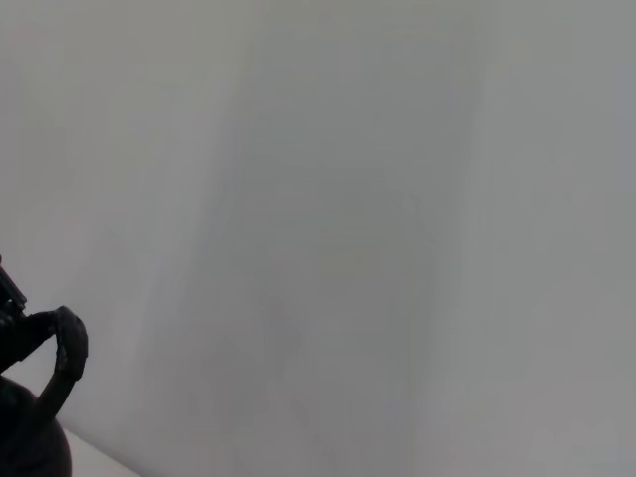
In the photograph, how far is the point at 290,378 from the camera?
492mm

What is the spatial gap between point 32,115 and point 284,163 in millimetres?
356

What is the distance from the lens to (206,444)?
53.2 cm

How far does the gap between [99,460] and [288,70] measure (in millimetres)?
409

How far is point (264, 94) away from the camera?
52.0cm

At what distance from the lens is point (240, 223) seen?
1.728ft

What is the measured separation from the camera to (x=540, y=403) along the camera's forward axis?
39.9 centimetres

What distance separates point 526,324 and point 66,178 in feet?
1.626

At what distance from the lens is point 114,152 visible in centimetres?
61.4

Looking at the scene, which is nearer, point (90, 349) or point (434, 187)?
point (434, 187)

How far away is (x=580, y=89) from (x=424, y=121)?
106 millimetres

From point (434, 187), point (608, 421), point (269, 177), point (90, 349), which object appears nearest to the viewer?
point (608, 421)

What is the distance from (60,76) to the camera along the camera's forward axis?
26.15 inches

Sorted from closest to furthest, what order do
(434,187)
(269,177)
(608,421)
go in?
1. (608,421)
2. (434,187)
3. (269,177)

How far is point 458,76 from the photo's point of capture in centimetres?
43.7

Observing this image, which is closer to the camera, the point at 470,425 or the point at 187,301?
the point at 470,425

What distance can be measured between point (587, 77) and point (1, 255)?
0.642m

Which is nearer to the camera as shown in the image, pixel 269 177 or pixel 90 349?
pixel 269 177

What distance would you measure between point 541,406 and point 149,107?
1.436 feet

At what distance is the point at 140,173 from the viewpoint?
0.593m

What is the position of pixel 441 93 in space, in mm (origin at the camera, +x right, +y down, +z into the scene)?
(86, -107, 442)

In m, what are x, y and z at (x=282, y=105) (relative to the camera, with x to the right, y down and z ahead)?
(-0.036, -0.114, 0.510)

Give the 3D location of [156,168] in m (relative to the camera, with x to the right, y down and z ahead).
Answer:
(-0.162, -0.069, 0.583)
